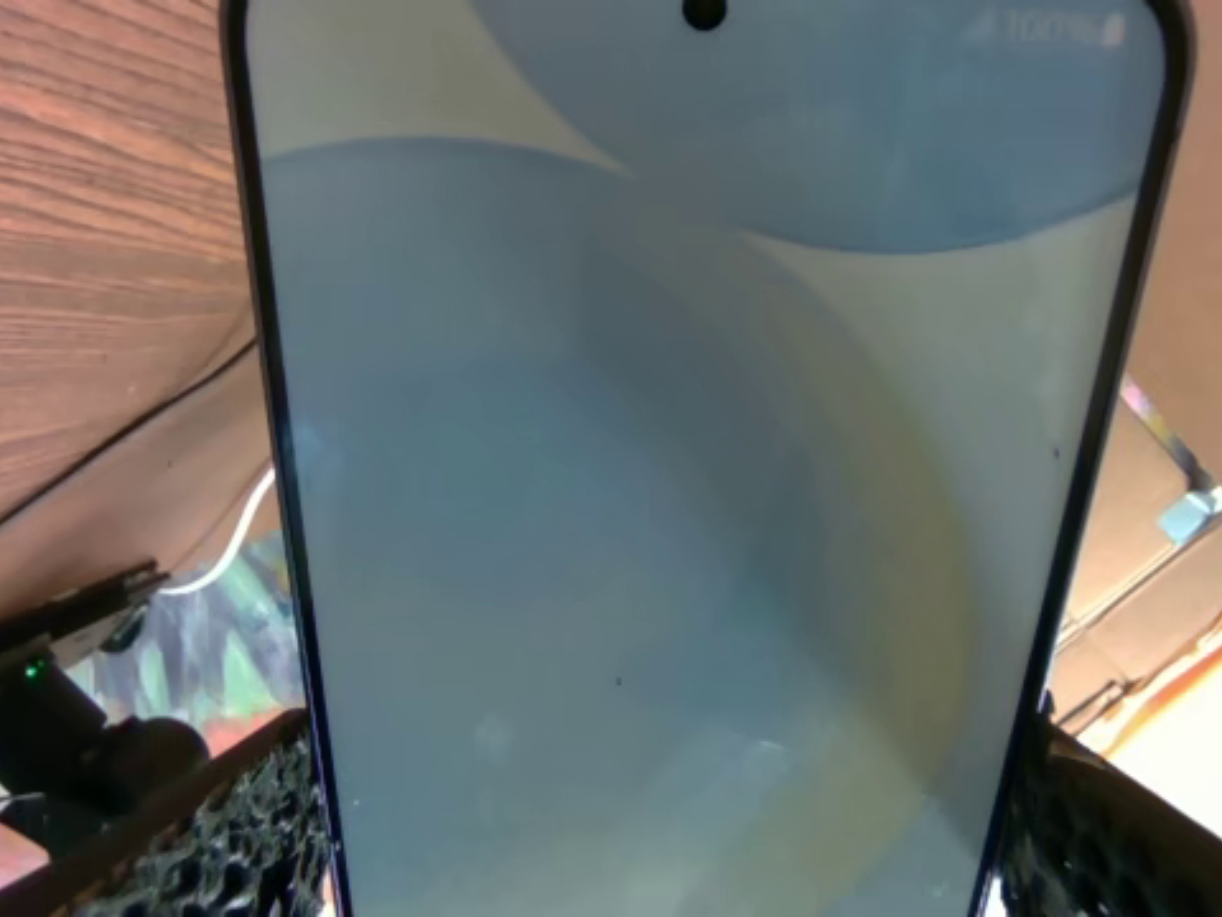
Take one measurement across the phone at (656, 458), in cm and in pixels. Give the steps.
Actual span ≈ 7.4 cm
Edges: (276, 458), (1095, 458)
Span in pixels = 1095 - 276 = 819 px
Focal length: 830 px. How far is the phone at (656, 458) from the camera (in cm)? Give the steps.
Distance = focal length × actual span / span in pixels = 830 × 7.4 / 819 = 7.5 cm
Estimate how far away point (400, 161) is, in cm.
6.7
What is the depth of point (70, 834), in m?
0.475
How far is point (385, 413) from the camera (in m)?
0.075
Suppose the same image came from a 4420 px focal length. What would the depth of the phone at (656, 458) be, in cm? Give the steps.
Distance = focal length × actual span / span in pixels = 4420 × 7.4 / 819 = 39.9 cm
